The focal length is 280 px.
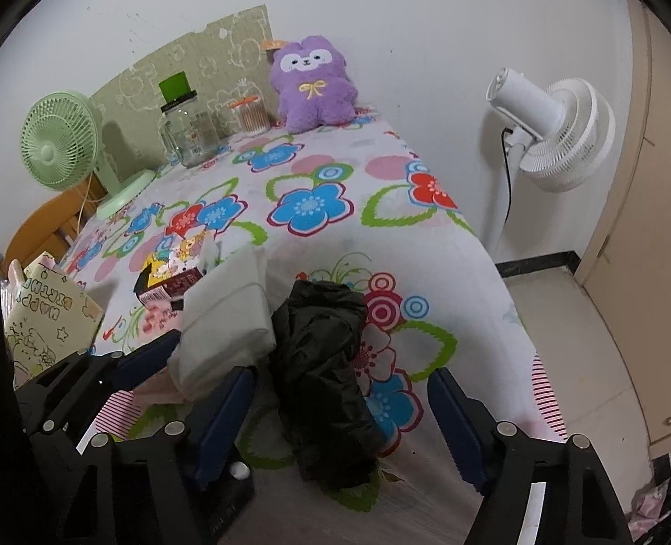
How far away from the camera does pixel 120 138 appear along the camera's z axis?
0.489 m

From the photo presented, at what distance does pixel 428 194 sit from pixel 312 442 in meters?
0.217

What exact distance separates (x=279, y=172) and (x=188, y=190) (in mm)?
159

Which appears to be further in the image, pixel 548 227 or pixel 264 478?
pixel 548 227

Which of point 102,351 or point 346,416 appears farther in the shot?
point 102,351

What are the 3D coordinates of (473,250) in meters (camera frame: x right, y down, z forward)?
(0.097, -0.017, 0.182)

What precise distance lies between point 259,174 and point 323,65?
24.9 cm

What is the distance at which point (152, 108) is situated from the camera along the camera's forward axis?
1.522 ft

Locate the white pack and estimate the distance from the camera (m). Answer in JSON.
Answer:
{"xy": [225, 323], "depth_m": 0.134}

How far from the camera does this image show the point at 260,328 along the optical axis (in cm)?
12.5

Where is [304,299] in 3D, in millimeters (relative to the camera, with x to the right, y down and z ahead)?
(-16, 14, 142)

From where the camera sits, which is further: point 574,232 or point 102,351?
point 574,232

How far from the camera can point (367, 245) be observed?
204mm

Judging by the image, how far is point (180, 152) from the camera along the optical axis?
0.430 meters

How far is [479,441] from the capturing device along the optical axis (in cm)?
6.2

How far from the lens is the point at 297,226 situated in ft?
0.781

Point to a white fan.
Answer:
(557,130)

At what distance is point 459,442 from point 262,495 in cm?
9.6

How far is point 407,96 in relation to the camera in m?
0.526
